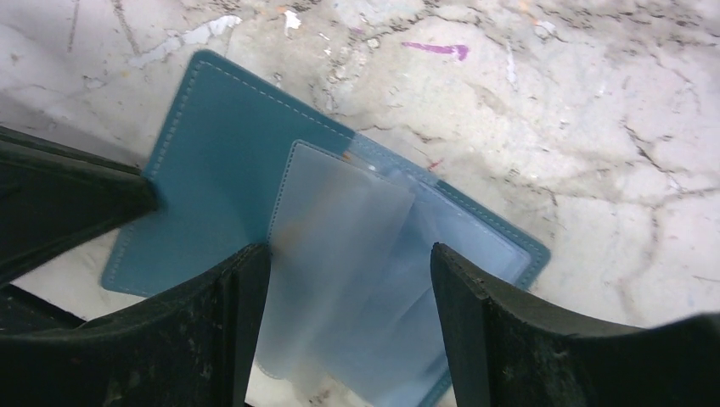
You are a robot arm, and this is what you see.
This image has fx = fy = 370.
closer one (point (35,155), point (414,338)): Point (35,155)
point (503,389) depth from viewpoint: 74 mm
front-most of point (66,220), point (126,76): Point (66,220)
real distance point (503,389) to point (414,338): 86 mm
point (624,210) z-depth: 152 mm
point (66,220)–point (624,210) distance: 205 mm
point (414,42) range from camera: 148 mm
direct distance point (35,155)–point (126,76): 72 mm
